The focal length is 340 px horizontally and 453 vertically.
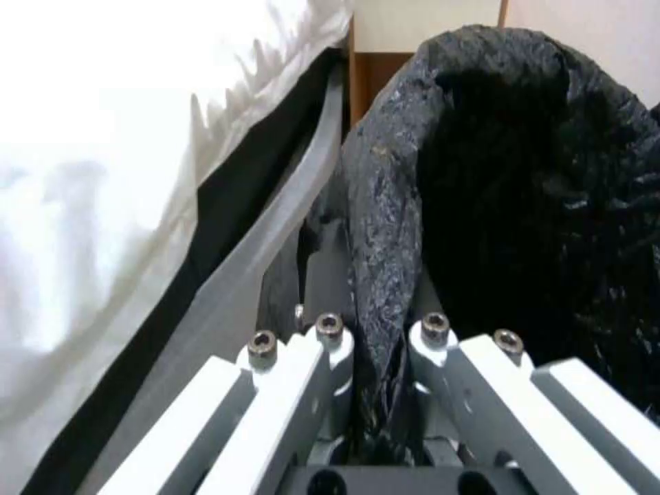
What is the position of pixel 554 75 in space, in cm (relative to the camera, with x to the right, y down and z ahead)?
(10.2, -5.8, 14.9)

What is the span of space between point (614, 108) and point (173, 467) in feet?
0.68

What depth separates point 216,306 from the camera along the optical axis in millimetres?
501

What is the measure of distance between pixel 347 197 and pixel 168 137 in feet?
0.75

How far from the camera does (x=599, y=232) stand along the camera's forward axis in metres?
0.17

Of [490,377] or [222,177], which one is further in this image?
[222,177]

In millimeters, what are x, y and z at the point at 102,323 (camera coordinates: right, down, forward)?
(-179, 46, 264)

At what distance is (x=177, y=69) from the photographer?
0.991 feet

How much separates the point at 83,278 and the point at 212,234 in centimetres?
27.4

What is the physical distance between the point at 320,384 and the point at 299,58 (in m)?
0.64

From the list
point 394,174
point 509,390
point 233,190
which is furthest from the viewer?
point 233,190

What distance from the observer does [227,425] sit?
0.08 meters

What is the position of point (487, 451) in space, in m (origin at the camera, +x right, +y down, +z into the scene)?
(0.036, 0.034, 0.074)

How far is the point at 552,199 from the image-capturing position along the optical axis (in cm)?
17.5

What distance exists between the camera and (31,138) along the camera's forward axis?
195 millimetres

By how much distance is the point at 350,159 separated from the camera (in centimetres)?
12.9

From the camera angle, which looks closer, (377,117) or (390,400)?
(390,400)

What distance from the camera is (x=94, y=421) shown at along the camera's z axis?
1.105ft

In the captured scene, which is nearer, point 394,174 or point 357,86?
point 394,174

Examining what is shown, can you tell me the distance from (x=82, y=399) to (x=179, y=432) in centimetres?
27.3

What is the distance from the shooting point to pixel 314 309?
0.10 metres

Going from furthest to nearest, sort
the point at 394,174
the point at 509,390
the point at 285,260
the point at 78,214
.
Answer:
1. the point at 78,214
2. the point at 285,260
3. the point at 394,174
4. the point at 509,390
